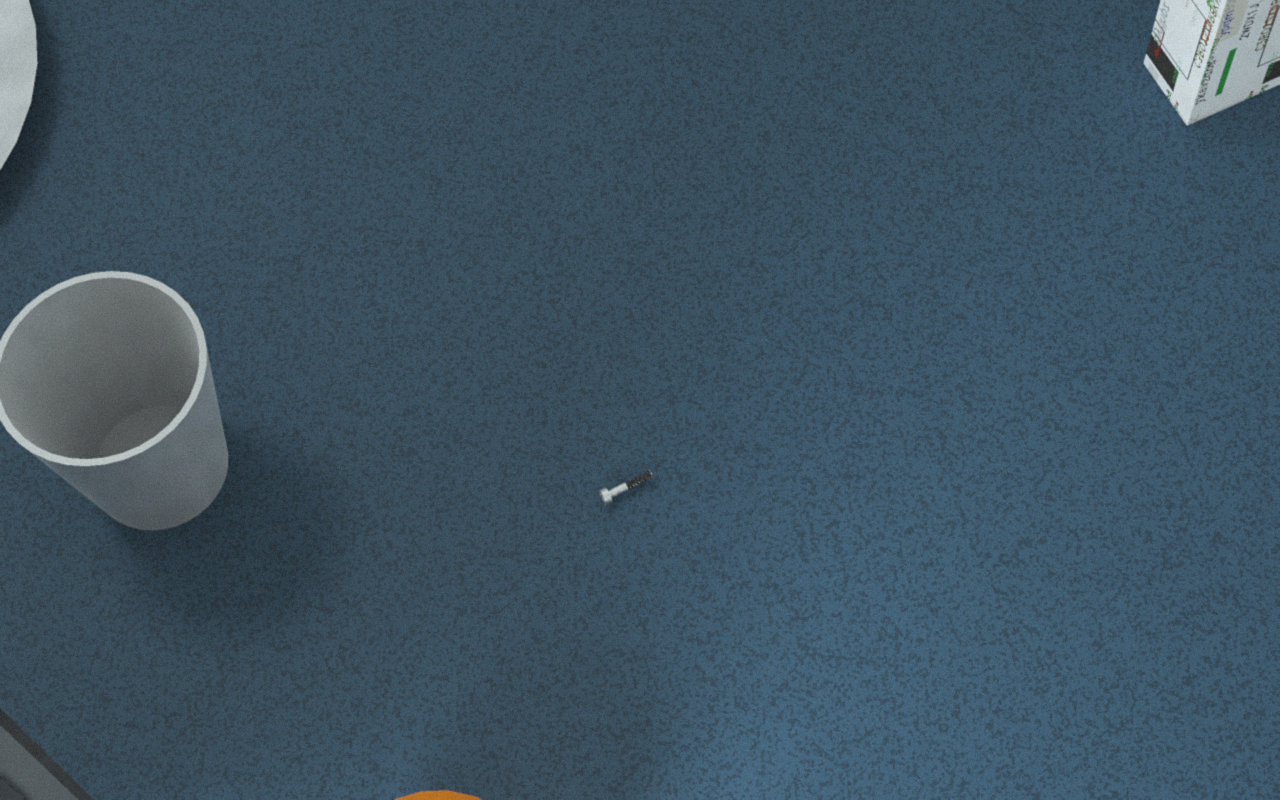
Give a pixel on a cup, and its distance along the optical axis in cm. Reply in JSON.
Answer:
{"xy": [116, 396], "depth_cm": 98.2}

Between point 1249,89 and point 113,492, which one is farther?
point 1249,89

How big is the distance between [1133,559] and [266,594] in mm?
375

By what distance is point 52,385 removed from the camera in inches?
37.15

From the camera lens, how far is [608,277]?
101.9cm

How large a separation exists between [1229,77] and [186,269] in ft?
1.613

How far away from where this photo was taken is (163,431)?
0.884m

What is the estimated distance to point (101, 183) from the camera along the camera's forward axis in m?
1.055

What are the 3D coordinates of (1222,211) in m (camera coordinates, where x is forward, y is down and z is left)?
(1.017, -0.087, -0.269)

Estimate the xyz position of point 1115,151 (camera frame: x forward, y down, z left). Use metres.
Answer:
(1.034, -0.117, -0.223)

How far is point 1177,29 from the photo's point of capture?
1.004 metres

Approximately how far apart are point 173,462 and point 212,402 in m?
0.031

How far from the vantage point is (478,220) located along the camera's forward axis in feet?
3.398

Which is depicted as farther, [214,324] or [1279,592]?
[214,324]

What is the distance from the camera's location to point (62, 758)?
0.932 metres

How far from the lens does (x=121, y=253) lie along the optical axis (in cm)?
103.8

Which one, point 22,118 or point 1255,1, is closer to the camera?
point 1255,1

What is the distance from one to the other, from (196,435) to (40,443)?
68 millimetres
